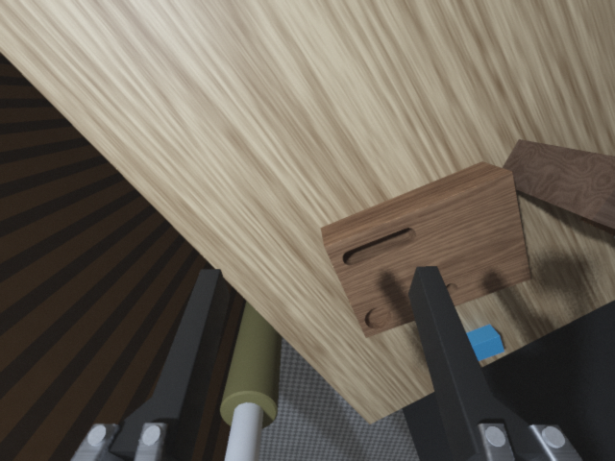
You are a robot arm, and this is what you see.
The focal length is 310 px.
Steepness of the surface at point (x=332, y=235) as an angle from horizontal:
90°
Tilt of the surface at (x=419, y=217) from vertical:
90°
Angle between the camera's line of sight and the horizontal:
67°
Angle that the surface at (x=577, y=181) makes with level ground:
90°
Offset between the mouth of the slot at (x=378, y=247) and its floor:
2.8 centimeters
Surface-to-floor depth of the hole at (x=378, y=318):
1.2 centimeters
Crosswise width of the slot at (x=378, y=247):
1.9 centimeters
